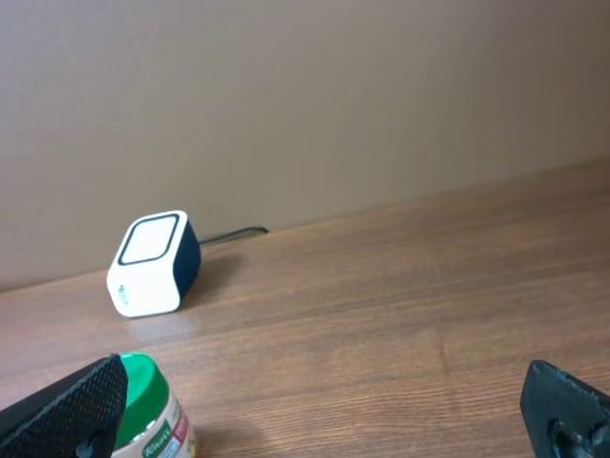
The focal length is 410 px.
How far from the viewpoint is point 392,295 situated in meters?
0.430

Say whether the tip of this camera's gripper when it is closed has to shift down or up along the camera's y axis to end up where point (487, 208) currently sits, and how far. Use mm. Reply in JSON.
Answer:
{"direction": "up", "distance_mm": 63}

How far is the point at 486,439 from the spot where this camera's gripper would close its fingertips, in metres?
0.229

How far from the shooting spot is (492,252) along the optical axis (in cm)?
45.0

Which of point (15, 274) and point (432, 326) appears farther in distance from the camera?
point (15, 274)

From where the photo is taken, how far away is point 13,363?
50.6 centimetres

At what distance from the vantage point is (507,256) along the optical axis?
43.8cm

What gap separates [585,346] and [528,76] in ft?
1.281

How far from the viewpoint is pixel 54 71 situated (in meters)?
0.564

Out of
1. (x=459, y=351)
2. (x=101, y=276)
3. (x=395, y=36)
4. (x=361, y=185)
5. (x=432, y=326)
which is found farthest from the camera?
(x=101, y=276)

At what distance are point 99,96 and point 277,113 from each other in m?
0.245

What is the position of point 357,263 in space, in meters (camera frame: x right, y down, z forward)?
(0.066, 0.043, 0.506)

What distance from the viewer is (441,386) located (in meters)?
0.312

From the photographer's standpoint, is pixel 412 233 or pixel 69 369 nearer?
pixel 69 369

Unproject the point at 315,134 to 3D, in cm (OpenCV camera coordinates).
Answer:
(1.7, -13.5, 59.0)

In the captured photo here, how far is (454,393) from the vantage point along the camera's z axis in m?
0.301

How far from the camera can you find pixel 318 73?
1.809 ft

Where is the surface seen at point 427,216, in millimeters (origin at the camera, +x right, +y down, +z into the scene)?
(172, -17, 569)

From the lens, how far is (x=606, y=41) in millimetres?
519

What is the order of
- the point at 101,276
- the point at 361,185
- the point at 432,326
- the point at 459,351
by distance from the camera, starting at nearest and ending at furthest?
the point at 459,351 → the point at 432,326 → the point at 361,185 → the point at 101,276

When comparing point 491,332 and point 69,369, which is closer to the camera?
point 491,332

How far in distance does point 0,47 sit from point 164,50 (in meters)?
0.214

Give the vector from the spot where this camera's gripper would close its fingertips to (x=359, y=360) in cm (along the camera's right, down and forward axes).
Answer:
(4.3, 8.0, 26.4)

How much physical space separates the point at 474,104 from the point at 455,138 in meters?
0.051

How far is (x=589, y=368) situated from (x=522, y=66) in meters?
0.415

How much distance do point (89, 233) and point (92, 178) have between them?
0.097m

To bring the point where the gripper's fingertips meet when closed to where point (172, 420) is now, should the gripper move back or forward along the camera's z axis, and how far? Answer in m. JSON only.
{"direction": "forward", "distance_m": 0.188}
